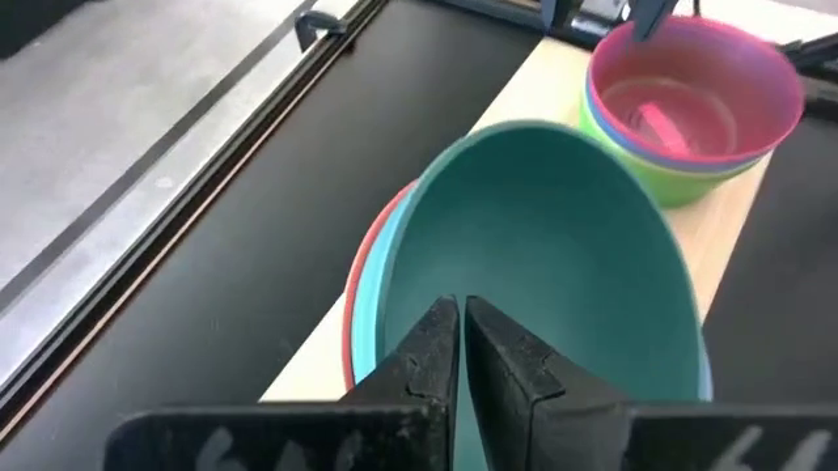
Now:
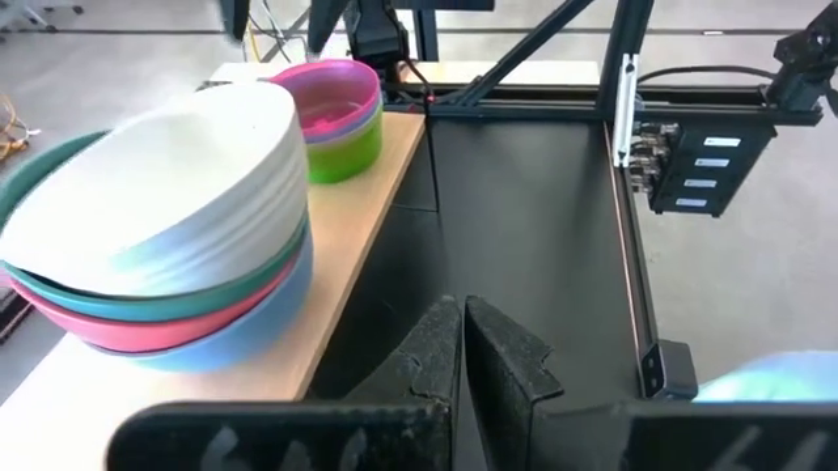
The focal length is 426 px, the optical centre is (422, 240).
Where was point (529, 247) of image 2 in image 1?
[812, 317]
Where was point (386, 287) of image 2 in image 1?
hidden
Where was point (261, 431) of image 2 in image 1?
on the gripper
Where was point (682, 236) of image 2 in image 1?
out of view
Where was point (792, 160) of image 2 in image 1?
out of view
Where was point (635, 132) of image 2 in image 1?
out of view
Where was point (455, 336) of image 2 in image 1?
on the gripper
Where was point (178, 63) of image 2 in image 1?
out of view
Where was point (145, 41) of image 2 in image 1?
out of view
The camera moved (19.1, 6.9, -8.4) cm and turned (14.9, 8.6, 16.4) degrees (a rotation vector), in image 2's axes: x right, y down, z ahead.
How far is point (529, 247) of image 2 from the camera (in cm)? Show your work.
Match in image 1: (812, 317)
Lens distortion: small
Without the rotation = (812, 317) rotated by (-14.9, -8.6, -16.4) degrees = (742, 321)
Shift in x = 742 - 529 = 213 px
Pixels from centre = 742 - 422 = 320 px
Depth = (focal length * move right - pixels from centre * move ahead) / shift = (426 * 19.1 - 320 * (-8.4)) / 213 = (8136.6 - (-2688)) / 213 = 10824.6 / 213 = 50.8 cm
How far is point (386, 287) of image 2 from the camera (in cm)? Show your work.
Match in image 1: hidden, so can't triangulate
Depth by eye: about 48.1 cm
